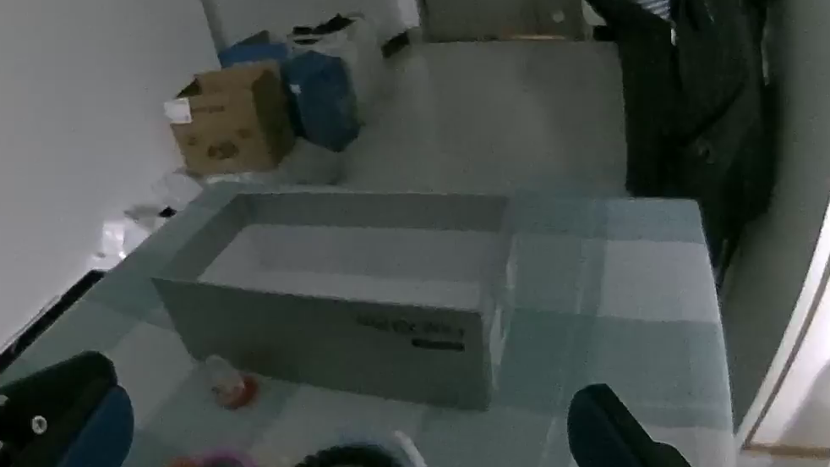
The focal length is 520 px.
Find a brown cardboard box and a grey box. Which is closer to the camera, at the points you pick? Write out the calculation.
Brown cardboard box: pixel (228, 122), depth ≈ 120.0 cm
Grey box: pixel (355, 282), depth ≈ 32.9 cm
Compare the depths: 32.9 < 120.0
Closer: grey box
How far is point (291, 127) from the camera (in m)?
1.344
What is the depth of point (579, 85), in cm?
171.2
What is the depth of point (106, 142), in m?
1.143
